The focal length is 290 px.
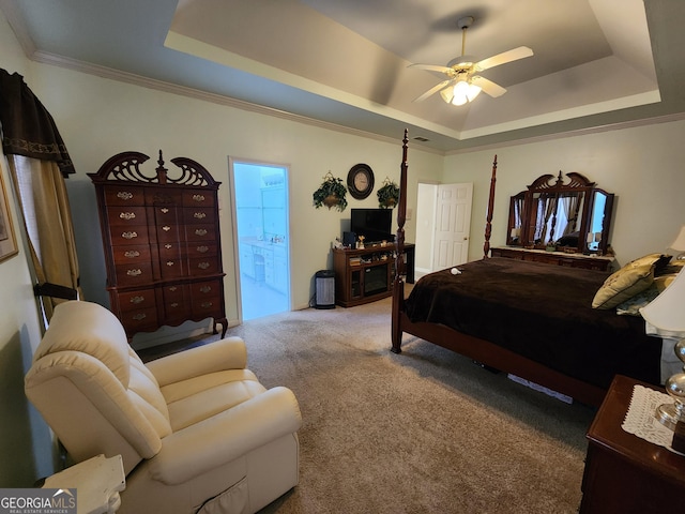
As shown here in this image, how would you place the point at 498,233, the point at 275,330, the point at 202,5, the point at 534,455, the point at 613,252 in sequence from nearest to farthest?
the point at 534,455
the point at 202,5
the point at 275,330
the point at 613,252
the point at 498,233

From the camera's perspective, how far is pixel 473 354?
233 cm

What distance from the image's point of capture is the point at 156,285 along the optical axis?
259cm

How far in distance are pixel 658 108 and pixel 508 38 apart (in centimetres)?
225

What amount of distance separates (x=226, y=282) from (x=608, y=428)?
3360 mm

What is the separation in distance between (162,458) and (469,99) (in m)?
3.26

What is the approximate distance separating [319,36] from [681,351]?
10.4 feet

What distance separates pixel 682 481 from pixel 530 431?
46.6 inches

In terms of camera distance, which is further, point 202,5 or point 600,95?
point 600,95

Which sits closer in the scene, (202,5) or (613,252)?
(202,5)

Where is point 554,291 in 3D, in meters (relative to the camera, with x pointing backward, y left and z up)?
(-2.34, -1.74, -0.28)

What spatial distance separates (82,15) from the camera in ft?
5.98

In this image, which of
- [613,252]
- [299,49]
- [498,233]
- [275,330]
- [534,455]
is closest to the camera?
[534,455]

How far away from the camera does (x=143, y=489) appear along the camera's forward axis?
1025 millimetres

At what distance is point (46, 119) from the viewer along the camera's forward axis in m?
1.79

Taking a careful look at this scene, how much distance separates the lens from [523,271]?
309 cm

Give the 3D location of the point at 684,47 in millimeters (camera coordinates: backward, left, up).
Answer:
(-2066, -2464, 1508)

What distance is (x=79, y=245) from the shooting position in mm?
2535

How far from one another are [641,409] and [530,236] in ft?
14.2

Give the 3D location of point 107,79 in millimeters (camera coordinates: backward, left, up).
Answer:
(-2521, 2066, 1558)

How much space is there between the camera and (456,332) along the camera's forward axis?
243 cm

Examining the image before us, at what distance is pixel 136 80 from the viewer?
104 inches

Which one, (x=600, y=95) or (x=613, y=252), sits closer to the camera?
(x=600, y=95)
